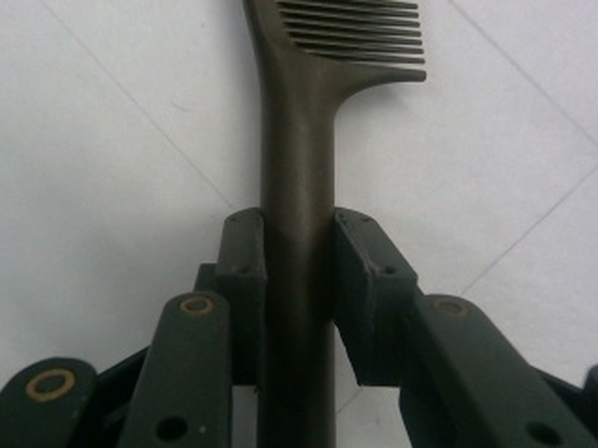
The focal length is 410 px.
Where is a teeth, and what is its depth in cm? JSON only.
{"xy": [354, 28], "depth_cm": 9.2}
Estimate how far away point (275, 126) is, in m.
0.09
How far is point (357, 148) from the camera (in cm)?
12.1
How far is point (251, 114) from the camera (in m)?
0.12
